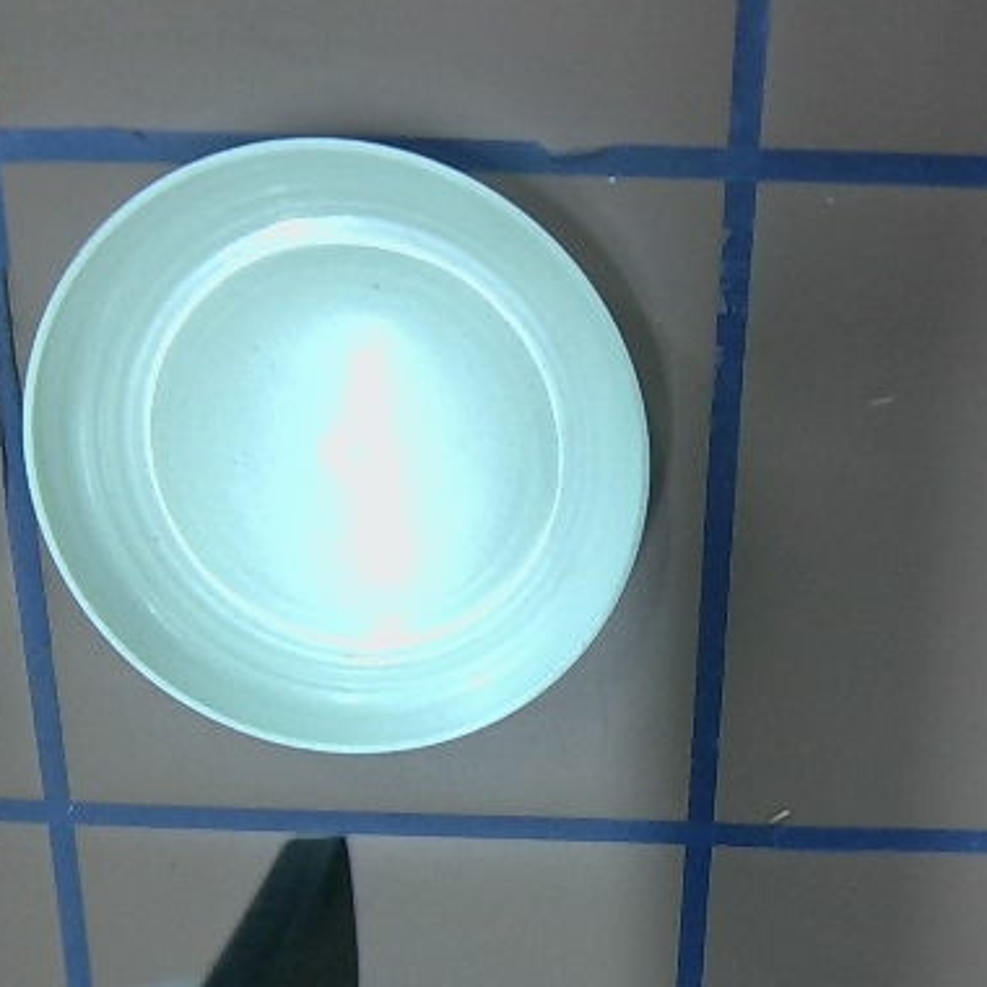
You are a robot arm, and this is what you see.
1. Where, right or left, would the plate at (338, 429) be in a left-right mirrored copy of the picture?
Right.
2. Between the plate at (338, 429) and the image centre, which has the smaller pixel x-coordinate, the object or the centre?
The object.
